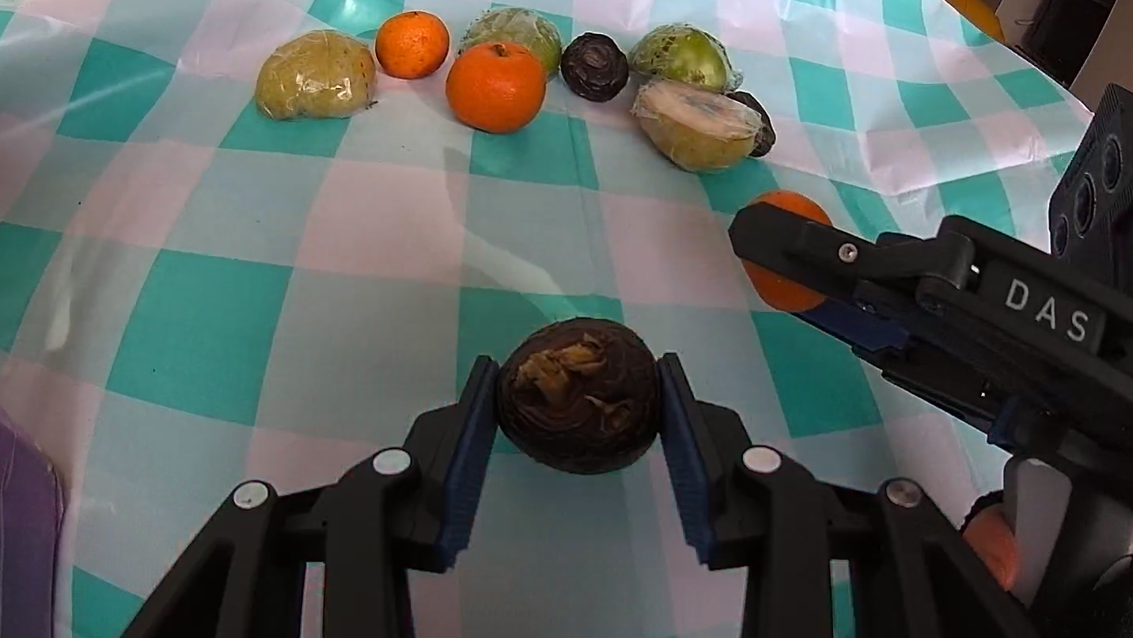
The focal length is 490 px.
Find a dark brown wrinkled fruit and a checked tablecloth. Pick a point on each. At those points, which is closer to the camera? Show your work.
Dark brown wrinkled fruit: at (577, 396), depth: about 10.3 cm
Checked tablecloth: at (186, 236), depth: about 13.3 cm
Depths: 10.3 < 13.3
Closer: dark brown wrinkled fruit
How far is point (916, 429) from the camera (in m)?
0.17
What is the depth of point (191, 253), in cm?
12.9
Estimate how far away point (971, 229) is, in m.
0.08
